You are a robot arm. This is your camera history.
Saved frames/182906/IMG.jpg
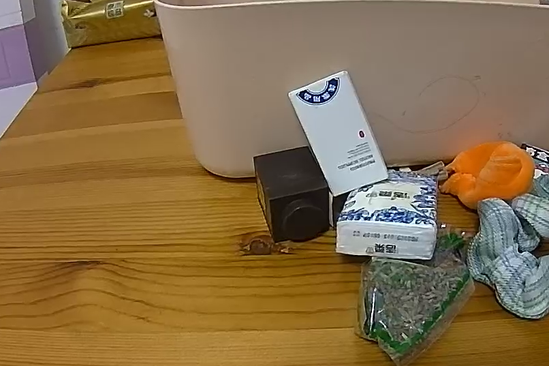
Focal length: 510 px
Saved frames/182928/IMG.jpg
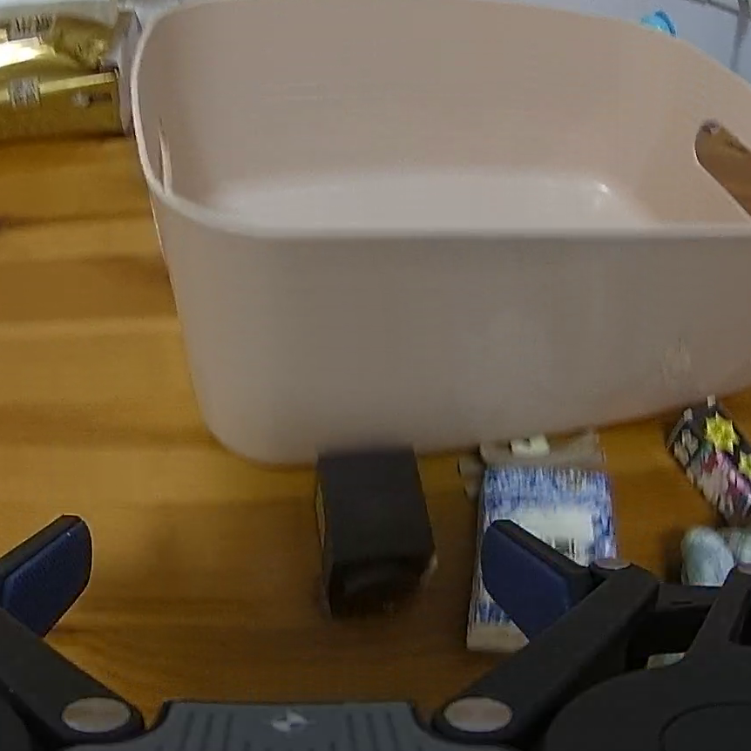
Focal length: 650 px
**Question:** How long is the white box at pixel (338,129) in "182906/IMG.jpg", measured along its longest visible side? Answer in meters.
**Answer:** In real life, the white box at pixel (338,129) in "182906/IMG.jpg" is about 0.059 meters long.

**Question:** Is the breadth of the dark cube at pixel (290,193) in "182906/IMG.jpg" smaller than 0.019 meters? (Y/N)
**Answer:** N

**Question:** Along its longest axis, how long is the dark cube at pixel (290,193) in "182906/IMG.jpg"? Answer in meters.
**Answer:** The longest side of the dark cube at pixel (290,193) in "182906/IMG.jpg" is approximately 0.052 meters.

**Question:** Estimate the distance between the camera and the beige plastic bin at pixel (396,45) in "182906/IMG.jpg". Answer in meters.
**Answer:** The camera sees the beige plastic bin at pixel (396,45) in "182906/IMG.jpg" at a depth of 0.238 meters.

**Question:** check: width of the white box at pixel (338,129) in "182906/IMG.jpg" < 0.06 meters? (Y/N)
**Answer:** Y

